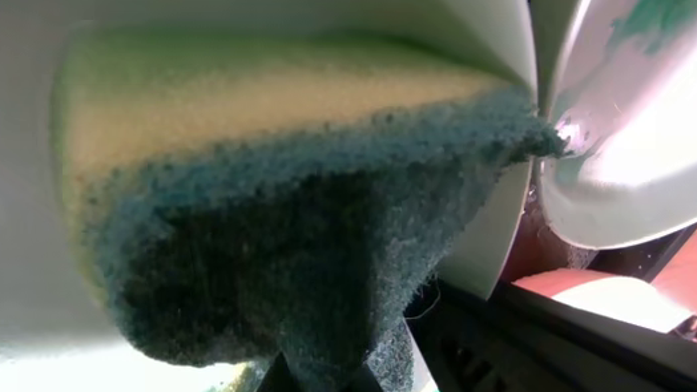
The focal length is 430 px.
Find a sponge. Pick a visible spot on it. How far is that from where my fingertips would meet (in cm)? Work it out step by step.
Where the fingertips would meet: at (313, 371), depth ≈ 9.5 cm
Sponge: at (283, 162), depth ≈ 5.9 cm
Ahead = object depth − fingertip depth = 5.9 − 9.5 = -3.6 cm
Right of the fingertips ≈ -0.4 cm
Down from the fingertips ≈ -4.1 cm
Distance = √(ahead² + right² + down²) = √((-3.6)² + (-0.4)² + (-4.1)²) = 5.5 cm
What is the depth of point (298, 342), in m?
0.074
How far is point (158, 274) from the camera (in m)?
0.064
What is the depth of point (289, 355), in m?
0.077
